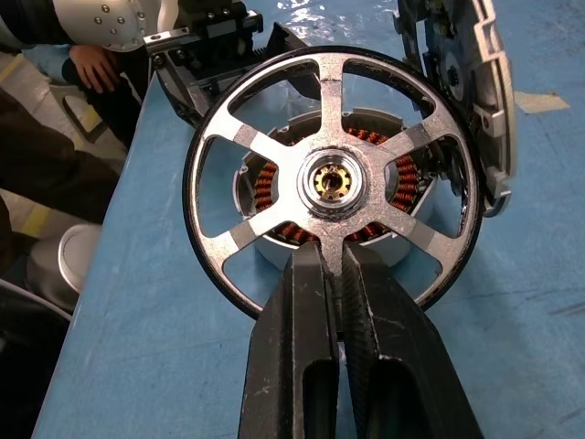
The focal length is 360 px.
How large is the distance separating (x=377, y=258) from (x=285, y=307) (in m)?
0.03

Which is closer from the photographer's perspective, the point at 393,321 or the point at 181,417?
the point at 393,321

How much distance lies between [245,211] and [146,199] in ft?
0.33

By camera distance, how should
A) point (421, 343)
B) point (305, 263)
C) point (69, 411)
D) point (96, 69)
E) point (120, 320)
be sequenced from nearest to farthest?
point (421, 343), point (305, 263), point (69, 411), point (120, 320), point (96, 69)

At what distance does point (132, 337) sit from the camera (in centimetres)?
17.0

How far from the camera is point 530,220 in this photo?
16.7 cm

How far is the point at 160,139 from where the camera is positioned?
0.893 feet

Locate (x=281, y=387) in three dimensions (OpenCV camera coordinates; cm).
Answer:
(-0.2, 2.6, 5.7)

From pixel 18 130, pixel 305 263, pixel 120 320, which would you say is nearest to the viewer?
pixel 305 263

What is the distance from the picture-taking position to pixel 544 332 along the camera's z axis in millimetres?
136

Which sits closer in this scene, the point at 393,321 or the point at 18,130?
the point at 393,321

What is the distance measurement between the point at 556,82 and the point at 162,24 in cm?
25.3

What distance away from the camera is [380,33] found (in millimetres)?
315

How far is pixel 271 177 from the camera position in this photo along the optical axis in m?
0.17

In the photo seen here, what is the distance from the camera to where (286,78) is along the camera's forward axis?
0.334ft

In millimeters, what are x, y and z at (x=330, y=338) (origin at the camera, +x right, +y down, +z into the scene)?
(7, 20, 63)

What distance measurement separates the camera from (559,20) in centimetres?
27.7

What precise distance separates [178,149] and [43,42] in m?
0.15

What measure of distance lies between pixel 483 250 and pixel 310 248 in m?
0.11

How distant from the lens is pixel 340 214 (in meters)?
0.10

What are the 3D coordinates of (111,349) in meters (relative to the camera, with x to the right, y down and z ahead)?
(-0.085, 0.060, 0.167)

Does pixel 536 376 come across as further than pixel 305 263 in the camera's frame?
Yes

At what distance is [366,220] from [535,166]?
0.14 metres
